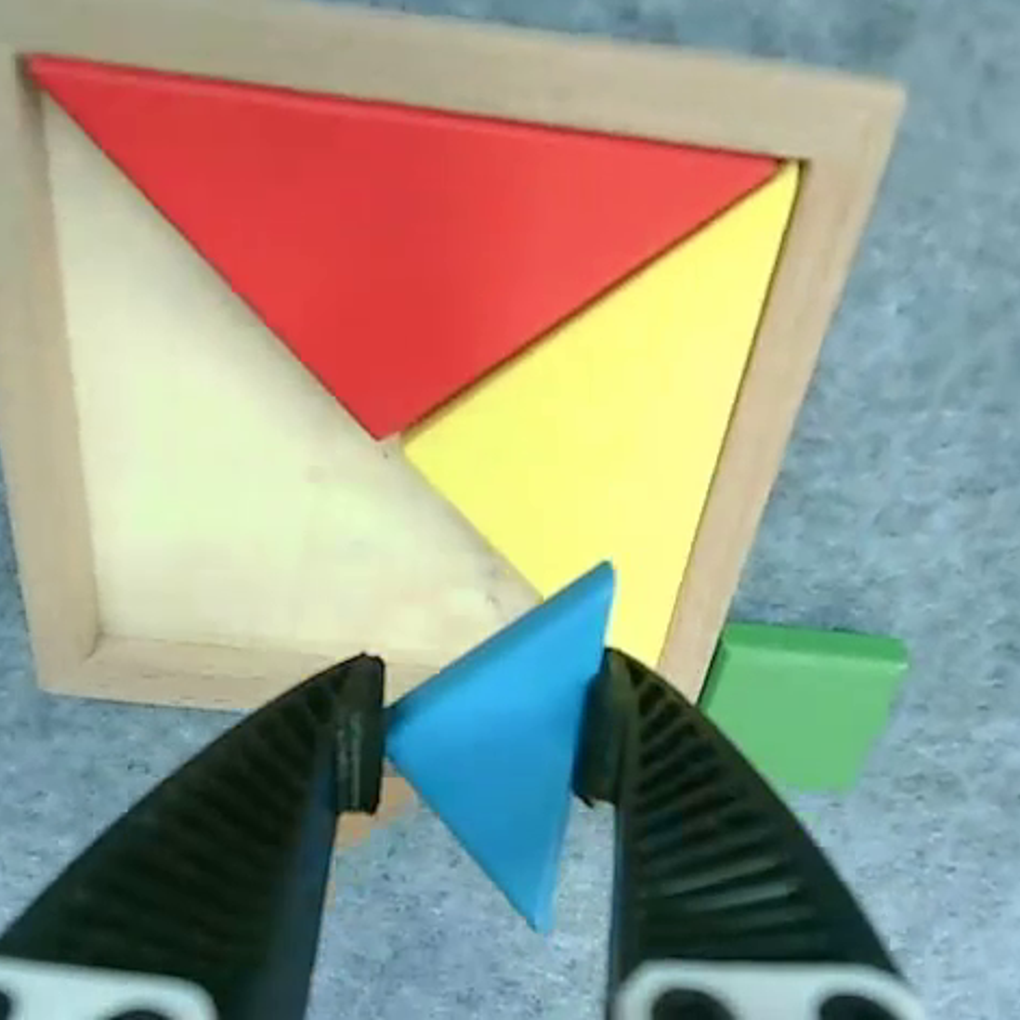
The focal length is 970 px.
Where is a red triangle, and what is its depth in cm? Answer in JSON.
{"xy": [408, 241], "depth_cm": 13.4}
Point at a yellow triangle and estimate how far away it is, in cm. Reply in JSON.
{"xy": [577, 455], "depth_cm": 15.2}
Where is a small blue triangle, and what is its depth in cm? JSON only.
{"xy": [486, 737], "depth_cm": 11.8}
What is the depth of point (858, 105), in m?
0.12
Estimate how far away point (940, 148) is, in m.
0.14
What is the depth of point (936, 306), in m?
0.15
